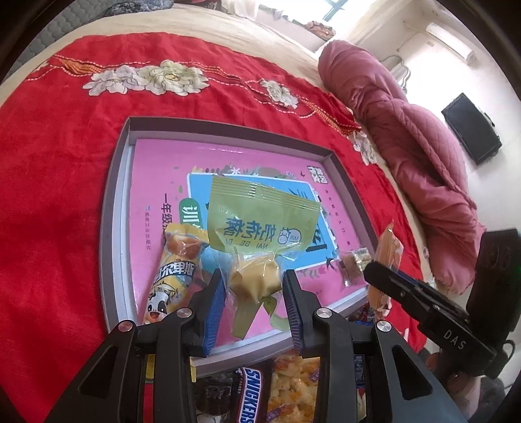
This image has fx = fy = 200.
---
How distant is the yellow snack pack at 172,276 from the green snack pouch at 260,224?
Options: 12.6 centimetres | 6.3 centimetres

6.3 centimetres

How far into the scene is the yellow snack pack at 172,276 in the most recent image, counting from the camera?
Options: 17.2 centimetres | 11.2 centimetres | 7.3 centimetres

11.2 centimetres

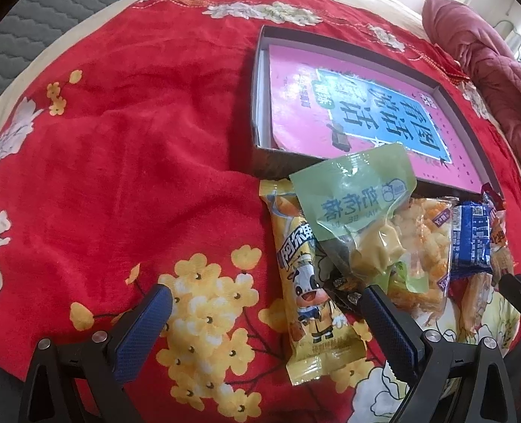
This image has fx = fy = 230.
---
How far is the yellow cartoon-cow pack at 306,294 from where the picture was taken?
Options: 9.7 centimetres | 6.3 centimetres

9.7 centimetres

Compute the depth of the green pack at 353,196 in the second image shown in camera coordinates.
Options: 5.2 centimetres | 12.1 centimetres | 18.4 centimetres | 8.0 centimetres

12.1 centimetres

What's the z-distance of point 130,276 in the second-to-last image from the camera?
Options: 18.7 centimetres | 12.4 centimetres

12.4 centimetres

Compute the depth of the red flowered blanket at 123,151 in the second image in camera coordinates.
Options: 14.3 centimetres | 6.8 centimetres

14.3 centimetres

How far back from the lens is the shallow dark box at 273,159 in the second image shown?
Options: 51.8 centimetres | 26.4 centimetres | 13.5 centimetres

13.5 centimetres

